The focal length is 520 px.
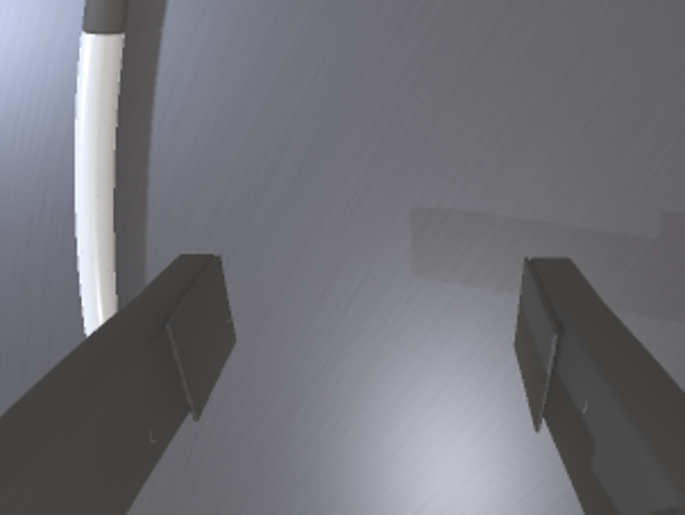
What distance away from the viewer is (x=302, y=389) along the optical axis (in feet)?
0.619

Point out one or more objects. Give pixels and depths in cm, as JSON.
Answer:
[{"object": "marker", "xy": [98, 146], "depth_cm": 14.1}]

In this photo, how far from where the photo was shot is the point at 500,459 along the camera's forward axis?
0.197 metres

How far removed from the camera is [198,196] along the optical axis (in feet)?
0.517

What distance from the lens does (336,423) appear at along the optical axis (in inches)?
7.68

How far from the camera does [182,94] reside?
143mm

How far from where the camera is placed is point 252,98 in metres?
0.141

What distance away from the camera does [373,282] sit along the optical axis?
16.4 centimetres
